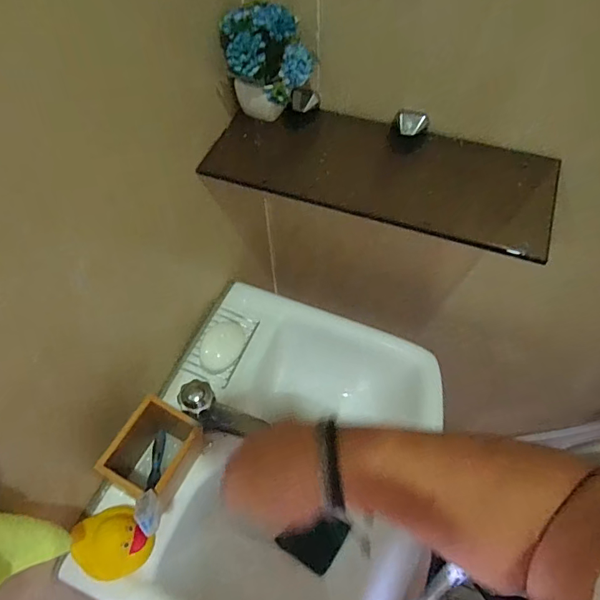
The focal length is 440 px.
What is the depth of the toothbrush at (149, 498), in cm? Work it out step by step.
Edge pixels: (157, 433), (149, 536)
Actual span across the view ≈ 10.8 cm
Apparent span = √((157 − 149)² + (536 − 433)²) = 103 px
Distance = focal length × actual span / apparent span = 440 × 10.8 / 103 = 46.1 cm
